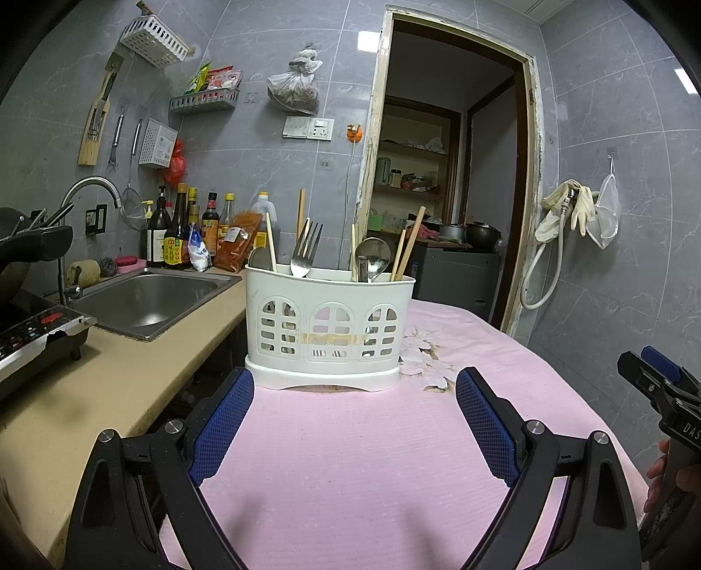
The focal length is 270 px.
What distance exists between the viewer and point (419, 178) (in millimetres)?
2085

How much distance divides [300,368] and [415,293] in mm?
1173

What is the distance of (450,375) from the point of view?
34.6 cm

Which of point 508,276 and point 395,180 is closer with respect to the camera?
point 508,276

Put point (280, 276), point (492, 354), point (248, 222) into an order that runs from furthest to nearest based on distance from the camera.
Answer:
point (248, 222) → point (492, 354) → point (280, 276)

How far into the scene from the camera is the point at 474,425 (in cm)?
8.7

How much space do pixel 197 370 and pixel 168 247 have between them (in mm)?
537

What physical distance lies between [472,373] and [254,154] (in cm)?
96.8

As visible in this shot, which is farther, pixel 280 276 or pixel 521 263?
pixel 521 263

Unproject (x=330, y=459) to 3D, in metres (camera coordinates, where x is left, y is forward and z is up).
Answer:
(0.018, 0.186, -0.131)

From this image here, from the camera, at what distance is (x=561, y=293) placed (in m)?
0.84

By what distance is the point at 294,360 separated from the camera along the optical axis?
10.65 inches

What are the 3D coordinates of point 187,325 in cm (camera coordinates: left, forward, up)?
(26.2, 36.9, -4.8)

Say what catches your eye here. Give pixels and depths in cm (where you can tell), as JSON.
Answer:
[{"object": "fork", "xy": [306, 250], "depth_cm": 29.8}, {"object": "induction cooker", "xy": [35, 333]}, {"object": "beige counter", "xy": [88, 395]}, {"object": "pink cloth-covered table", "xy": [351, 461], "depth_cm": 18.7}, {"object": "white plastic utensil caddy", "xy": [327, 327], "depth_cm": 26.4}, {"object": "steel sink", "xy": [149, 303], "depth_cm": 62.1}]

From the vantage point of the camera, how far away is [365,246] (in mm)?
308

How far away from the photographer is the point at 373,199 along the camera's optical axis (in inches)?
84.31

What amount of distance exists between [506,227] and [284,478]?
1.55 m

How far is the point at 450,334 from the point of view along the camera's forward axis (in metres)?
0.50
